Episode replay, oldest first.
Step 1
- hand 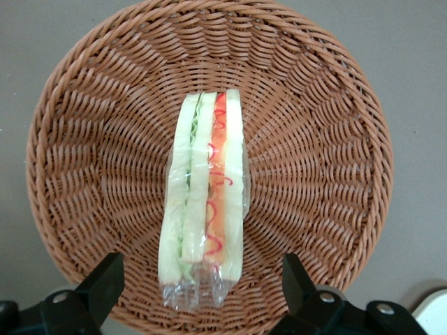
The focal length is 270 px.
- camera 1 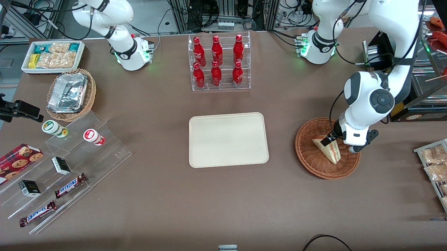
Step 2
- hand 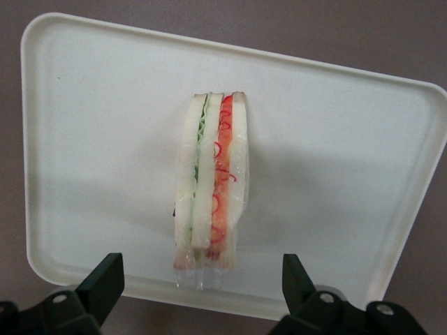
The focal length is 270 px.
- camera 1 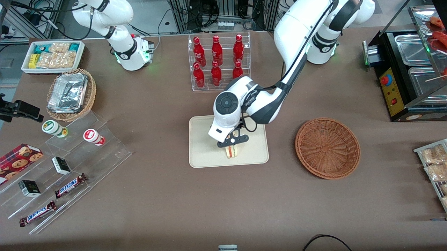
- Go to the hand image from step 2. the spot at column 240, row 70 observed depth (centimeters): 23.7
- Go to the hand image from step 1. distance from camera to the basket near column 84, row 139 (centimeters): 23.9
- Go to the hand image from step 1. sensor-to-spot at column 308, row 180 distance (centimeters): 25.5
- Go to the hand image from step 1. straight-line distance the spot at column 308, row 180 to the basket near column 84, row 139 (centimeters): 20.7
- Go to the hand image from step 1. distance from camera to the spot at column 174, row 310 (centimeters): 25.3
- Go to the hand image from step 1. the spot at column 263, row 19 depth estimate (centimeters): 19.2
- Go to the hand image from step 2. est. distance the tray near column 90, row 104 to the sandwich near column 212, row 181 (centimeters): 15.1
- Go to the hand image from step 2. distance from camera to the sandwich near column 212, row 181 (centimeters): 18.2
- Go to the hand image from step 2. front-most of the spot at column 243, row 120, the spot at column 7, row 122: spot at column 243, row 120
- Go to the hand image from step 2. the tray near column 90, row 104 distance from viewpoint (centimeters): 24.9
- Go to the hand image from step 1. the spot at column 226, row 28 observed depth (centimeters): 20.9
